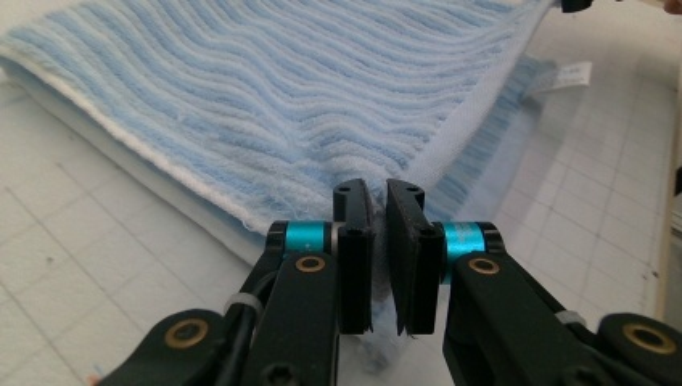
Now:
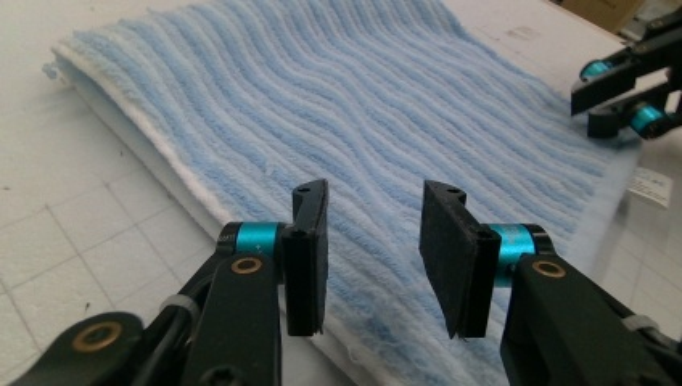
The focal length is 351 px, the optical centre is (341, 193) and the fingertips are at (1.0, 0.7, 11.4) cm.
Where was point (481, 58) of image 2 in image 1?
[396, 2]
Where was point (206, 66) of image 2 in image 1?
[122, 37]
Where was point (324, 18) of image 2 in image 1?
out of view
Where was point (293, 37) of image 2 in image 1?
[209, 6]
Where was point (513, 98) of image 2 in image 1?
[429, 30]
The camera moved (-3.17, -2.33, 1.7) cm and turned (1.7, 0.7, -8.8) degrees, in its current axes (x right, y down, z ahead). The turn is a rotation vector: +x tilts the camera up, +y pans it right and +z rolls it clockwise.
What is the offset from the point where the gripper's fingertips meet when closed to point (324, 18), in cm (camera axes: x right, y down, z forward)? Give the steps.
Same point in image 1: out of view, so can't triangulate
Estimated depth ≈ 23.5 cm
Right of the camera = (x - centre x) × depth / focal length = (324 - 341) × 23.5 / 351 = -1.1 cm
Down from the camera = (y - centre y) × depth / focal length = (18 - 193) × 23.5 / 351 = -11.7 cm
Offset = (right, down, depth) - fingertips = (-1.1, -11.7, 23.5) - (1.0, 0.7, 11.4) = (-2.1, -12.4, 12.1) cm
Is that point where the fingertips would close? no
